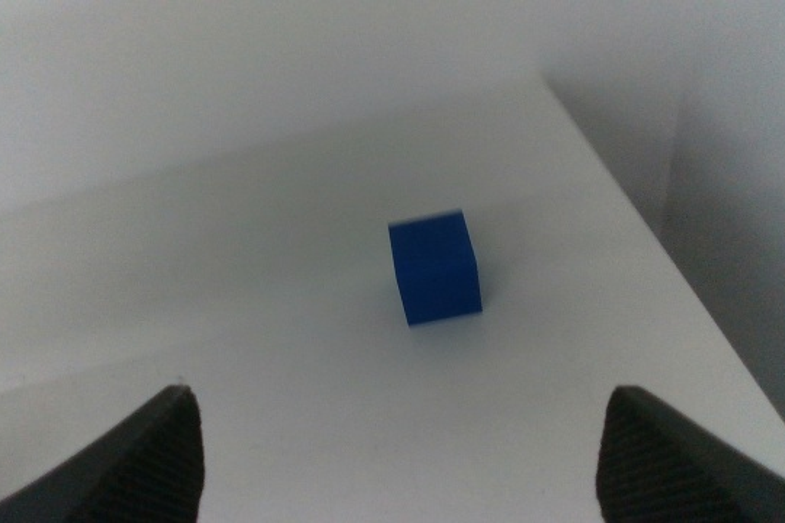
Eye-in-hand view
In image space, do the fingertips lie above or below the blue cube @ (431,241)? below
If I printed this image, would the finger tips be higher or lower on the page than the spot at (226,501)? higher
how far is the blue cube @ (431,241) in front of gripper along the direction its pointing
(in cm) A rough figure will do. 28 cm
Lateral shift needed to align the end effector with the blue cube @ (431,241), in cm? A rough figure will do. right 3 cm
